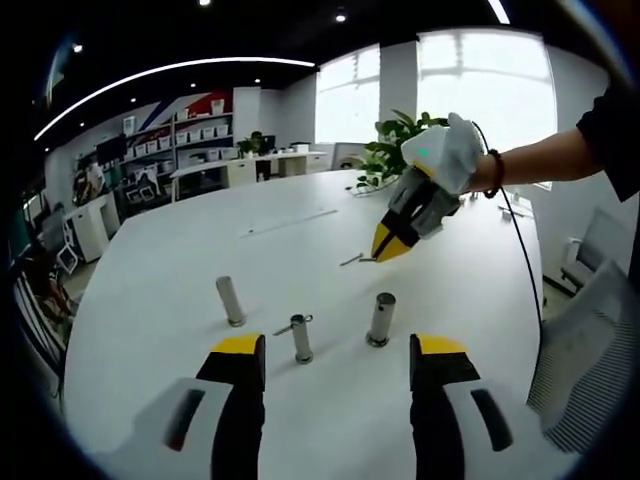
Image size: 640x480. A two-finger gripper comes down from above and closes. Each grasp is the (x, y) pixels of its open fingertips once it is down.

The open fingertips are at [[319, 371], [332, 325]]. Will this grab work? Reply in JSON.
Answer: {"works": false, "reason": "misses"}

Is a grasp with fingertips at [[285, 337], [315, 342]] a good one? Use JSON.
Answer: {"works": true}

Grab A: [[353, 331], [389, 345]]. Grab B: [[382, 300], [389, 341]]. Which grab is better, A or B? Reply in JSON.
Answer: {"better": "B", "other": "misses"}

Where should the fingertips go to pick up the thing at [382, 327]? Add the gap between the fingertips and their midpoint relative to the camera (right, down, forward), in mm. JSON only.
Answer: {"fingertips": [[362, 318], [399, 321]], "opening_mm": 39, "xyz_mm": [51, 80, 206]}

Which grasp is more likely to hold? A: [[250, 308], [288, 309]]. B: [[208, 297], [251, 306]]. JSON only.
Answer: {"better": "B", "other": "misses"}

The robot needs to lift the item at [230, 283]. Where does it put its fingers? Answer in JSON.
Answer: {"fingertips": [[214, 306], [245, 296]]}

